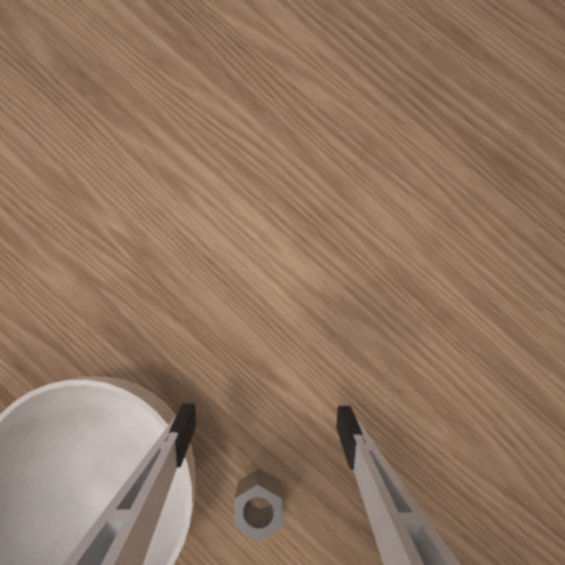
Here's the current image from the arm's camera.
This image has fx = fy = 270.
In the gripper's camera frame, the direction toward the bowl at pixel <70, 471> is down.
From the current fingertip position, the nut at pixel <256, 516> is reached by moving 0.8 cm left, 10.1 cm down and 2.5 cm forward.
The surface at <154, 5> is located 31.2 cm from the end effector's fingertips.
Along the camera's viewing axis, the bowl at pixel <70, 471> is 19.3 cm out.
